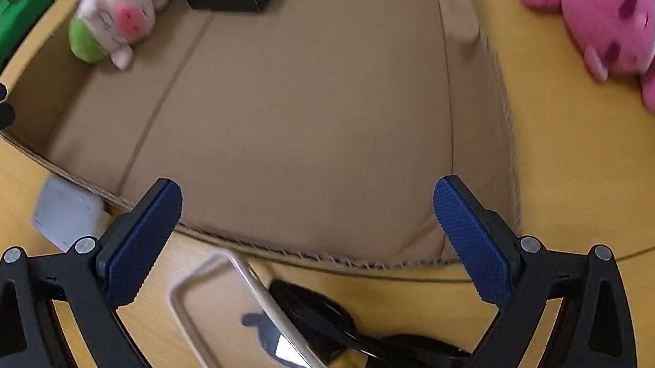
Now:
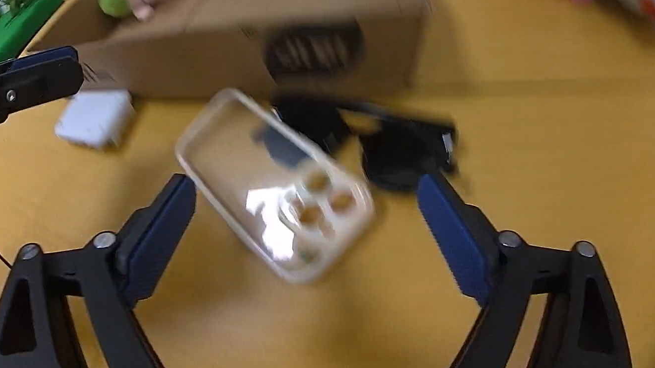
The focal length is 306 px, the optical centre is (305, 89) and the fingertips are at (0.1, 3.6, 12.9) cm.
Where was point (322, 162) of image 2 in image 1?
out of view
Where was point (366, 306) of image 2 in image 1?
out of view
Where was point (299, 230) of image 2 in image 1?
out of view
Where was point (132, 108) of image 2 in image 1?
[107, 214]
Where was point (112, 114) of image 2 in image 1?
[85, 220]
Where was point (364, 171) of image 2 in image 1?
out of view
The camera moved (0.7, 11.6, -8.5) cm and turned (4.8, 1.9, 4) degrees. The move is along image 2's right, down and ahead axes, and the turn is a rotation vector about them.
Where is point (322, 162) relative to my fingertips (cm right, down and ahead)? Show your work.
Match in image 1: out of view, so can't triangulate
Estimated depth: about 17.6 cm
Right of the camera = (x - centre x) * depth / focal length = (322 - 305) * 17.6 / 306 = 1.0 cm
Down from the camera = (y - centre y) * depth / focal length = (162 - 89) * 17.6 / 306 = 4.2 cm
Offset = (right, down, depth) - fingertips = (1.0, 4.2, 17.6) - (0.1, 3.6, 12.9) = (0.9, 0.6, 4.7) cm
Between the fingers? no
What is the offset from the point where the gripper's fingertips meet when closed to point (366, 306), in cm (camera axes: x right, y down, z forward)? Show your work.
Match in image 1: out of view, so can't triangulate
Estimated depth: about 13.4 cm
Right of the camera: about 3.3 cm
Down from the camera: about 11.8 cm
Offset = (right, down, depth) - fingertips = (3.3, 11.8, 13.4) - (0.1, 3.6, 12.9) = (3.2, 8.2, 0.5) cm
Between the fingers? no
